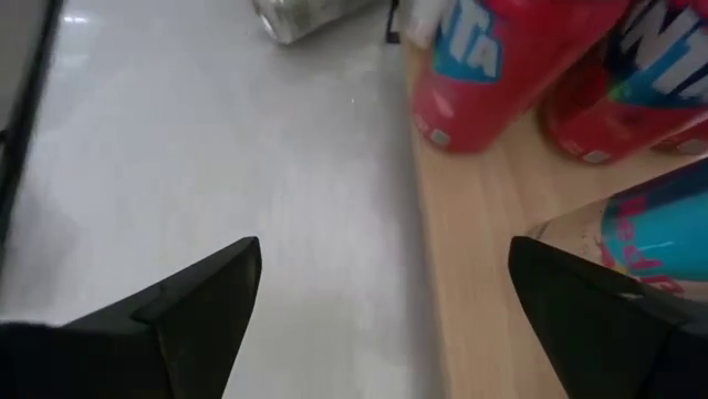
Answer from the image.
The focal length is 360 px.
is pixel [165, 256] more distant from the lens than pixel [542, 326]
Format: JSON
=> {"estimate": true}
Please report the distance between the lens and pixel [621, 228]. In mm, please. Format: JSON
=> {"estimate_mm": 148}
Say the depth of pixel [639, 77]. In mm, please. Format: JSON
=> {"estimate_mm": 165}
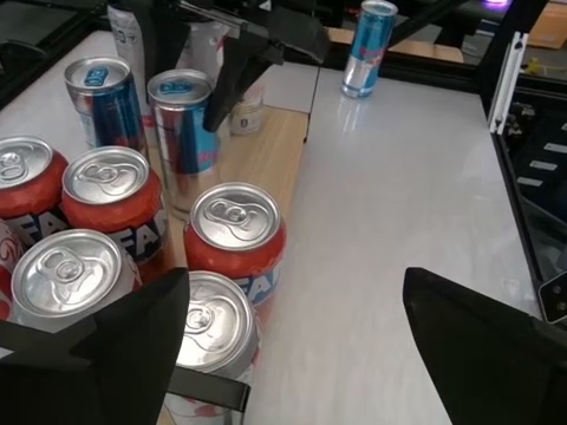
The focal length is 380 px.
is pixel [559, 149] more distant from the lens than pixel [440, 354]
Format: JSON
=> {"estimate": true}
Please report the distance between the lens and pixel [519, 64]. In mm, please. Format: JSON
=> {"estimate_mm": 622}
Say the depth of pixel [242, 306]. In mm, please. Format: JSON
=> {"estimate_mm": 195}
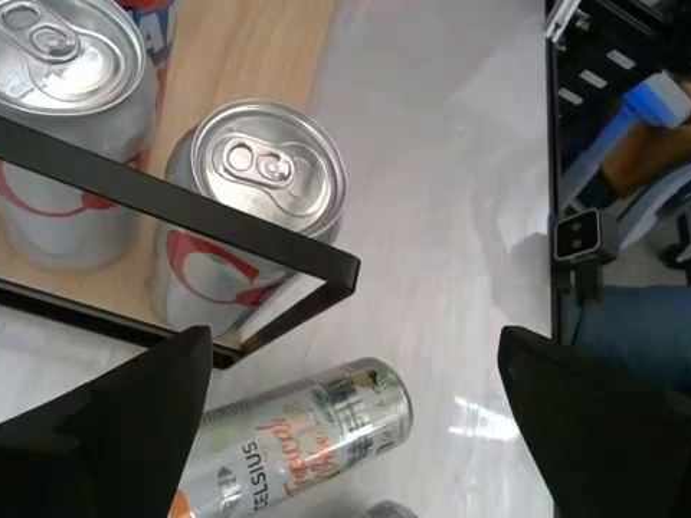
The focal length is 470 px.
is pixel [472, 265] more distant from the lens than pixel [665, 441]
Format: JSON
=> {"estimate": true}
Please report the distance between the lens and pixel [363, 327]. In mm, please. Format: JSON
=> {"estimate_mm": 339}
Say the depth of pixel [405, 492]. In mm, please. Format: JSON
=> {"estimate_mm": 309}
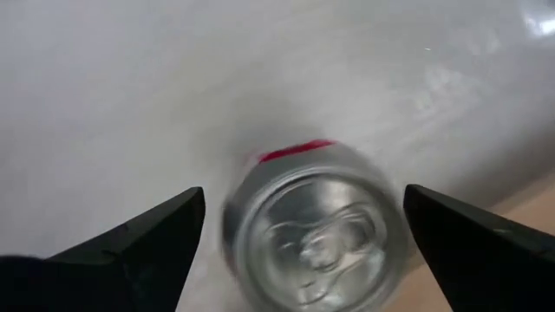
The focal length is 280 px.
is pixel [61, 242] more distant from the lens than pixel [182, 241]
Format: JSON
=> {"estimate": true}
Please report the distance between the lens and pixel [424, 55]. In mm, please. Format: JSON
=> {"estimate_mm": 203}
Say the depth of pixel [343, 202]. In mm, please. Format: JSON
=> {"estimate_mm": 86}
